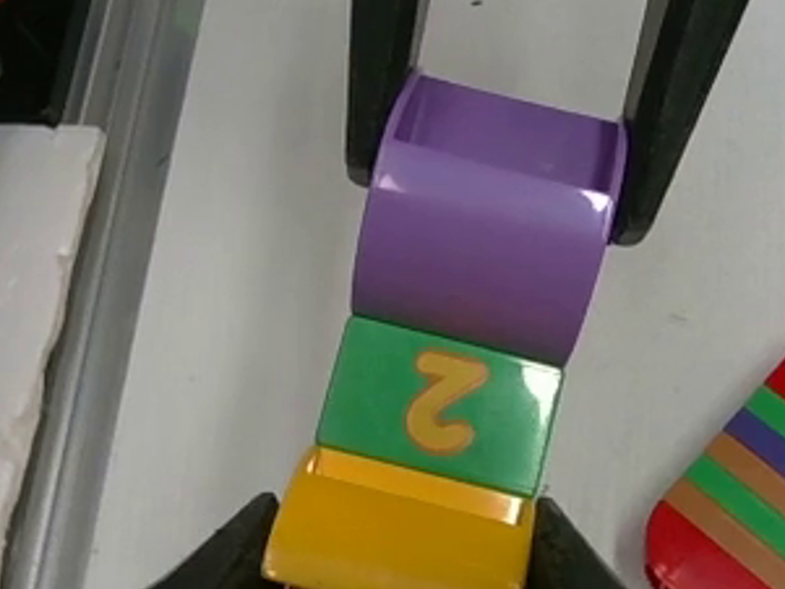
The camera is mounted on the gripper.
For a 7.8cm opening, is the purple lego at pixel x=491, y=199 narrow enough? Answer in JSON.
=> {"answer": true}
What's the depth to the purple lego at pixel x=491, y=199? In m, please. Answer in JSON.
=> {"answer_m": 0.13}
